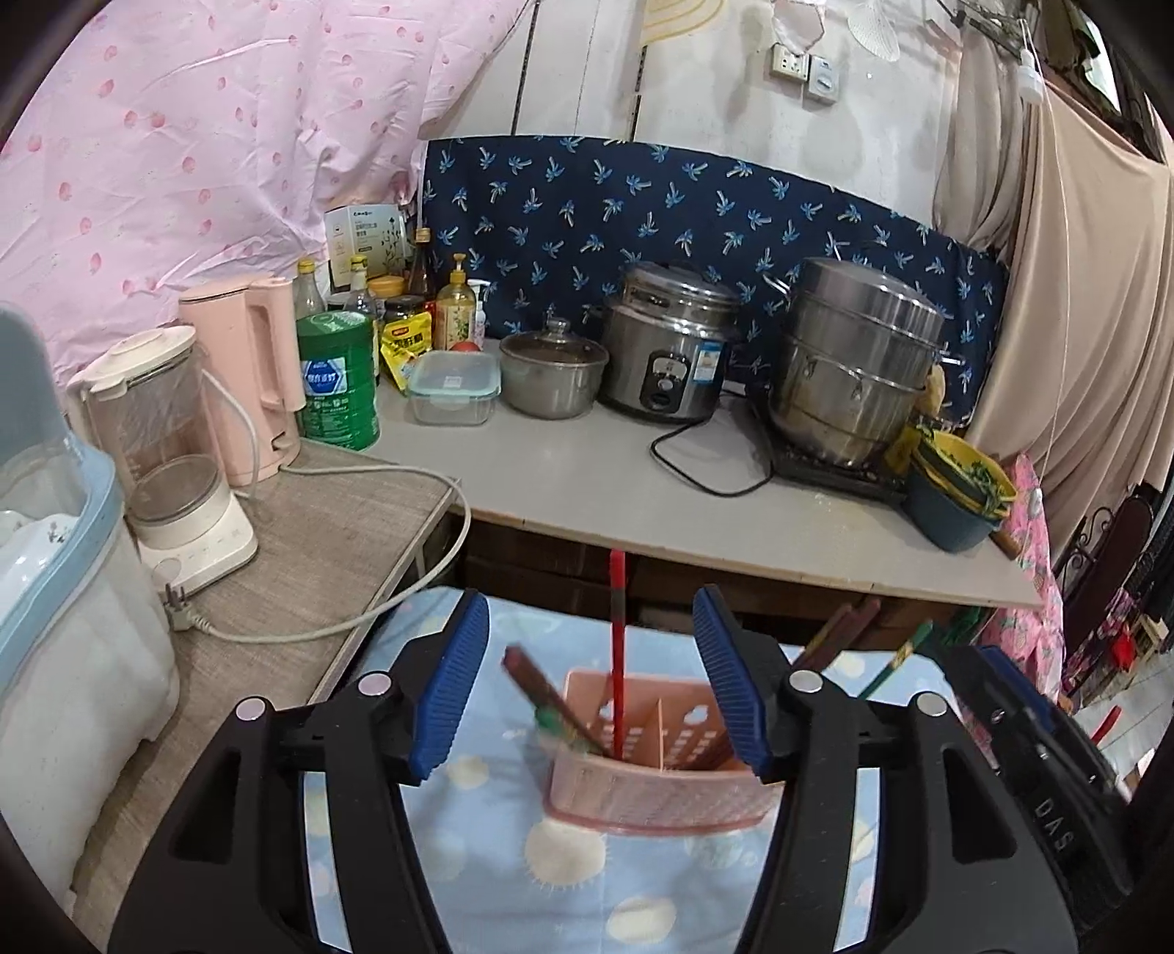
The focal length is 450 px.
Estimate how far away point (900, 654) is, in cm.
23.7
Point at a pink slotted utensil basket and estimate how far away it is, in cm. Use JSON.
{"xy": [654, 789], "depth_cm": 21.9}
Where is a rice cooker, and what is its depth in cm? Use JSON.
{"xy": [672, 344], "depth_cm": 71.8}
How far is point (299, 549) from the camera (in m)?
0.39
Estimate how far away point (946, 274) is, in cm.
74.7
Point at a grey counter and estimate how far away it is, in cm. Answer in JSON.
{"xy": [573, 469], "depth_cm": 64.9}
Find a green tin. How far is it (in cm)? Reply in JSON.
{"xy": [338, 381], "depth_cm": 52.5}
